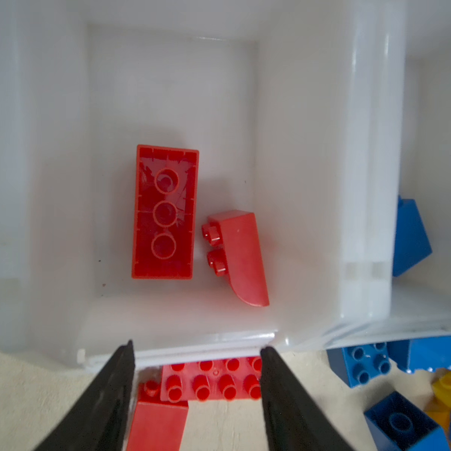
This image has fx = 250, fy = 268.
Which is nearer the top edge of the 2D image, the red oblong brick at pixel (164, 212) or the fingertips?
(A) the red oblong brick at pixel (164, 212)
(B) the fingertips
A

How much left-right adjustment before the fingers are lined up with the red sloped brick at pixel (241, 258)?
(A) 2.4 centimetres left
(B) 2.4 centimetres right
B

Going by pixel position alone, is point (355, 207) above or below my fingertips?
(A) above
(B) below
A

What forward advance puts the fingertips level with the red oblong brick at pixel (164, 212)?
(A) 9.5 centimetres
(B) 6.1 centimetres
B

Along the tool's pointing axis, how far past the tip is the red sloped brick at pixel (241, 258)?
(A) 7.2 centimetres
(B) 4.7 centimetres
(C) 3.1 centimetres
B

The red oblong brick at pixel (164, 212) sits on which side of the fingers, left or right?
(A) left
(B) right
A

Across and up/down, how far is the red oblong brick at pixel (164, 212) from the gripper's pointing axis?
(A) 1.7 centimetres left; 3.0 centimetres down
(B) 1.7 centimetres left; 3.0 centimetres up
B

